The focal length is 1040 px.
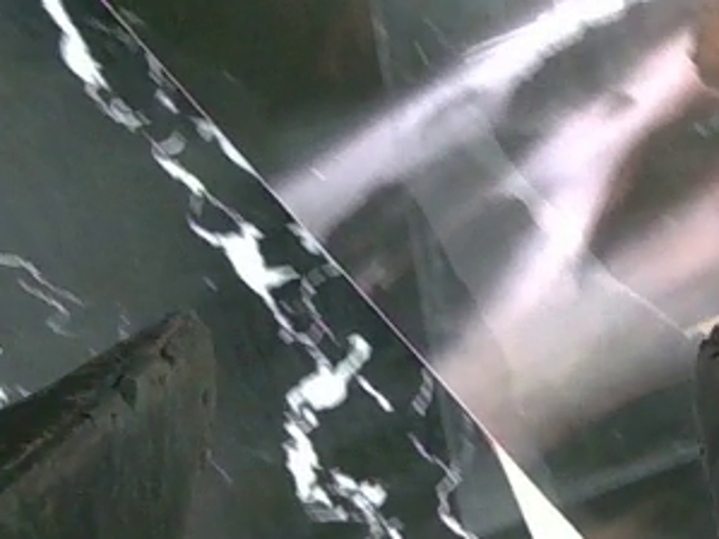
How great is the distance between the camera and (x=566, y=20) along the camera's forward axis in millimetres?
188

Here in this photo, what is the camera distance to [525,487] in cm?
26.6

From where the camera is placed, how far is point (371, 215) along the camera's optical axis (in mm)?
206

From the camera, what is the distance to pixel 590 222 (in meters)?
0.218

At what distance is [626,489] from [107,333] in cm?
14.5

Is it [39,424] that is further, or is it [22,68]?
[22,68]

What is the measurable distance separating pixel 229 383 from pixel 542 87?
0.090 m

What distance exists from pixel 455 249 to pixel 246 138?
0.051m

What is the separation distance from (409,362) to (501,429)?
0.034 m

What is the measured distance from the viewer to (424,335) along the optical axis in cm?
22.8

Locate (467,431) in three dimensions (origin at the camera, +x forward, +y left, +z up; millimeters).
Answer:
(250, -27, -39)

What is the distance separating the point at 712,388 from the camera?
137mm

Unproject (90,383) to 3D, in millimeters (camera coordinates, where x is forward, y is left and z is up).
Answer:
(117, 29, -12)

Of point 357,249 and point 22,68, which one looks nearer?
point 22,68

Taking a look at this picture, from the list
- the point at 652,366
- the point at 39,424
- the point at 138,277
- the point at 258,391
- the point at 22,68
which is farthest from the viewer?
the point at 652,366

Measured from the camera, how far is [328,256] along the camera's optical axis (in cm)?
21.0

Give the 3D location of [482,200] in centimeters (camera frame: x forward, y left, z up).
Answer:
(20.9, -2.5, 1.4)

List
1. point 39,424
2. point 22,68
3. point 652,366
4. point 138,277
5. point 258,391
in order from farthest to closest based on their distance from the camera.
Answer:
1. point 652,366
2. point 258,391
3. point 138,277
4. point 22,68
5. point 39,424

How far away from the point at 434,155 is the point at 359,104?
19mm

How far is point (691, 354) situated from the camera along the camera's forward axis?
9.85 inches

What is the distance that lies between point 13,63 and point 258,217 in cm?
5.2

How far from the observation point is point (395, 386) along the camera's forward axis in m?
0.237

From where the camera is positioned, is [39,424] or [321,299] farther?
[321,299]
